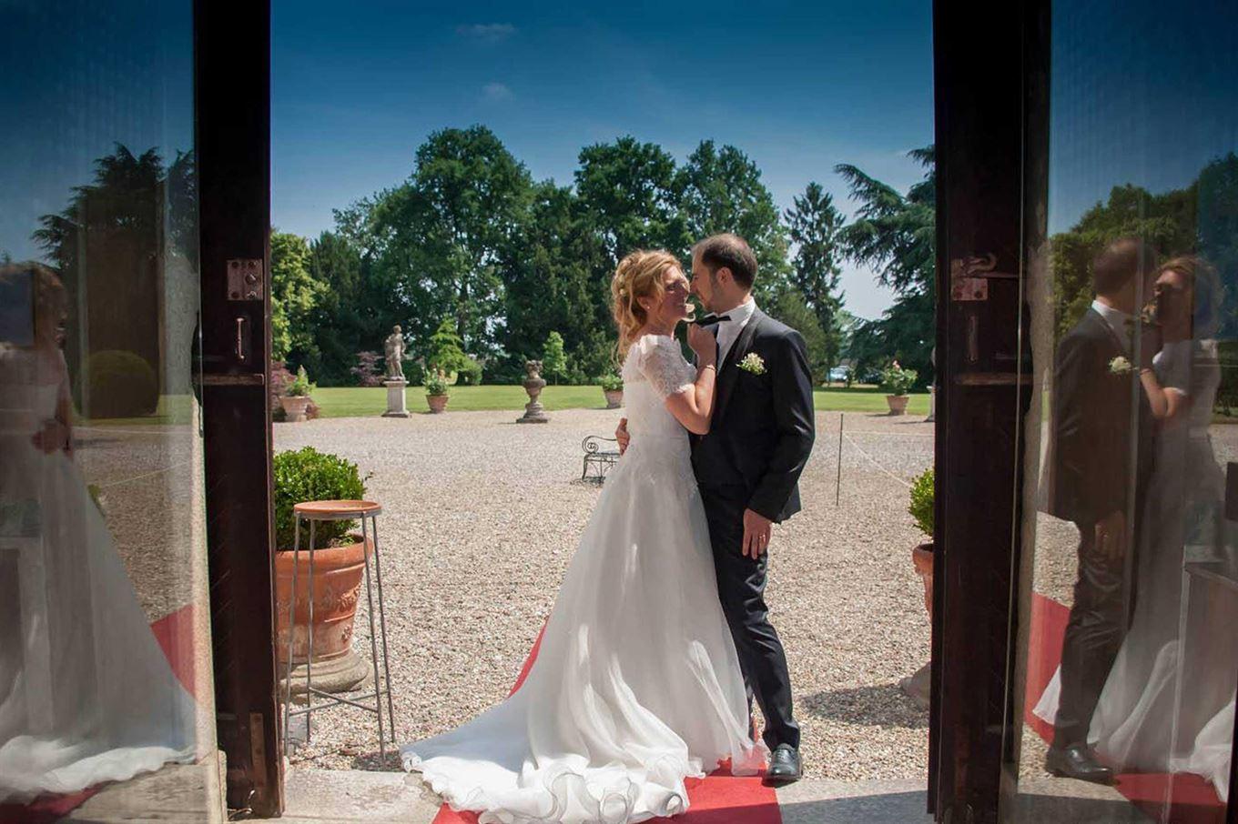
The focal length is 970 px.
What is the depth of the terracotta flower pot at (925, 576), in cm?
424.2
